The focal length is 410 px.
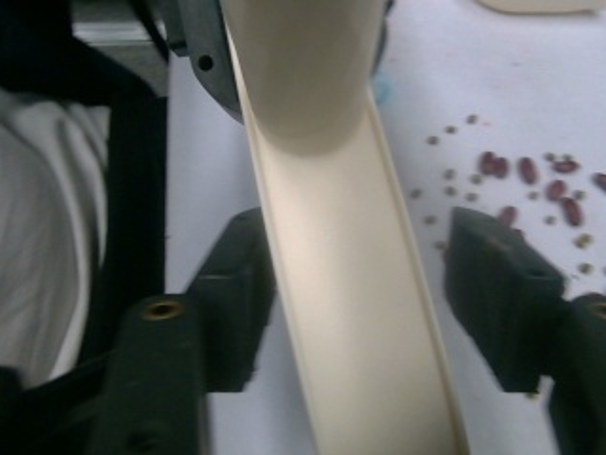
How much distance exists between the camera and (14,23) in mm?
270

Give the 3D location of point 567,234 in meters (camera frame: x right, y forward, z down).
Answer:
(0.137, 0.204, 0.003)

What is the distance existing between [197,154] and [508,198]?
167 mm

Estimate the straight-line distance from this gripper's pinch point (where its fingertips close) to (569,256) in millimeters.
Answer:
146

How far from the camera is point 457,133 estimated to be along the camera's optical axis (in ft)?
0.765

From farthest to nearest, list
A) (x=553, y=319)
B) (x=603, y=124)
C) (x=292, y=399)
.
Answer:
(x=603, y=124) → (x=292, y=399) → (x=553, y=319)

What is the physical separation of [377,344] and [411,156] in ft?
0.551

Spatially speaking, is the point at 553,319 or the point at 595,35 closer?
the point at 553,319

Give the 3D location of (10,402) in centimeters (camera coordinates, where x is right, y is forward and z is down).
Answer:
(-3.9, 5.7, 2.3)

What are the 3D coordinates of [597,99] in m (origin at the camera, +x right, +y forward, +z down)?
(0.190, 0.252, -0.083)

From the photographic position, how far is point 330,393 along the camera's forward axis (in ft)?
0.238

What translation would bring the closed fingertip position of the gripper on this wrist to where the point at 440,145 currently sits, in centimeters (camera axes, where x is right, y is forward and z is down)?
(6.2, 11.7, -5.3)

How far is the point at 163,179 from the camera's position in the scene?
0.240 m

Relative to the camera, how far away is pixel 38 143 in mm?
248

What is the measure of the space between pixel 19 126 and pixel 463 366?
0.904 ft

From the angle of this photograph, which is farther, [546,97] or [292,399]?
[546,97]

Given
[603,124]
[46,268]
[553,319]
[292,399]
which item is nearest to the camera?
[553,319]

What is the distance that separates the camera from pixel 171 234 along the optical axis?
198 mm

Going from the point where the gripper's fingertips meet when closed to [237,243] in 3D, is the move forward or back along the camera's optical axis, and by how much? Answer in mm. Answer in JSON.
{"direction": "back", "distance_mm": 24}

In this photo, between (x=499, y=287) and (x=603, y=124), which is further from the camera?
(x=603, y=124)

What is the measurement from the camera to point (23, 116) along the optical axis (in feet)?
0.846

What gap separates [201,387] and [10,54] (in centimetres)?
30.3

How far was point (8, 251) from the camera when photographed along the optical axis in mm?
192

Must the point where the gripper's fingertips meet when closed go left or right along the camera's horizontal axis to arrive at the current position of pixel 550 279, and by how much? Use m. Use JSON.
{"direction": "right", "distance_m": 0.029}

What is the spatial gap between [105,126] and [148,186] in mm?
75

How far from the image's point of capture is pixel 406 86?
25.0cm

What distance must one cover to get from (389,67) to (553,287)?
218mm
